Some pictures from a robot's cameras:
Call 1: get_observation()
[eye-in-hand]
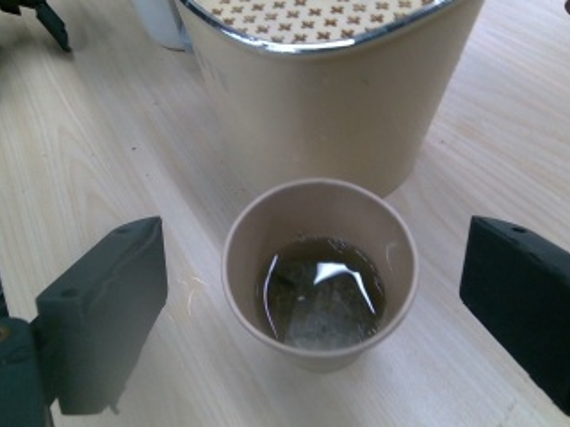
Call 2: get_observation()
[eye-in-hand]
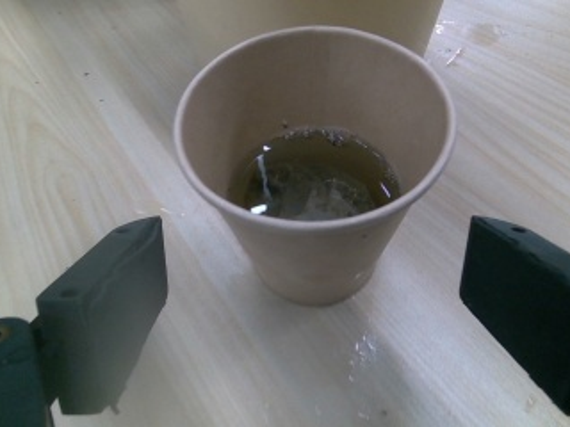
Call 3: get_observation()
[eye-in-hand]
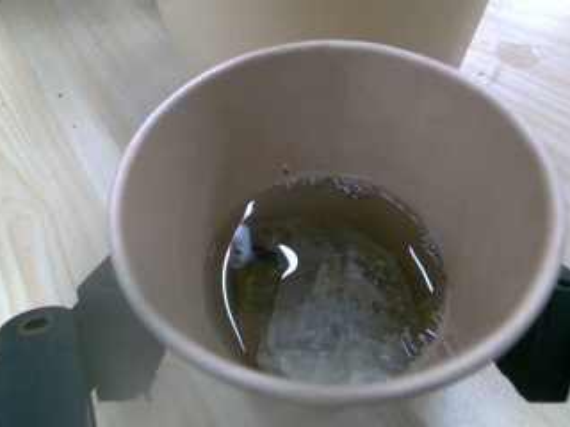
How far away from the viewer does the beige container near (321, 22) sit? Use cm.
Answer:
11.6
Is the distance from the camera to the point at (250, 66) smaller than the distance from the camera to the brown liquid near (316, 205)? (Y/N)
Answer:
Y
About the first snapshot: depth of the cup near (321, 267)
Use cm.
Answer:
18.5
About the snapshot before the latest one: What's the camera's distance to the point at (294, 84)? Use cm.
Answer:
13.4
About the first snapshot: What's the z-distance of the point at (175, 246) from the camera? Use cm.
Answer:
24.8
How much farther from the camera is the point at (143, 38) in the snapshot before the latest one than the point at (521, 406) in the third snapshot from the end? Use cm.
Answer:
8.2
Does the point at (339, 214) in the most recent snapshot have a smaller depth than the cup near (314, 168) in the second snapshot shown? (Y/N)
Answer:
Y
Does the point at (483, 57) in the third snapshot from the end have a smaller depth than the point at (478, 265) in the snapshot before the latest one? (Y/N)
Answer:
N
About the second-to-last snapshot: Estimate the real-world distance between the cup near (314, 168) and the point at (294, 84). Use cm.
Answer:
3.0
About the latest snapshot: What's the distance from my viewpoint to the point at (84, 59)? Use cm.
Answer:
23.7
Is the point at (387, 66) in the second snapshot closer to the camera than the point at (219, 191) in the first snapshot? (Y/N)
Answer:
Y
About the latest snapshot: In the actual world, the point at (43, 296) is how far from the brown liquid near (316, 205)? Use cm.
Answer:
11.6
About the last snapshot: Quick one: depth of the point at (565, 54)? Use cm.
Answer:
20.4
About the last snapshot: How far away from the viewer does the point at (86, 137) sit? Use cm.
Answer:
19.5
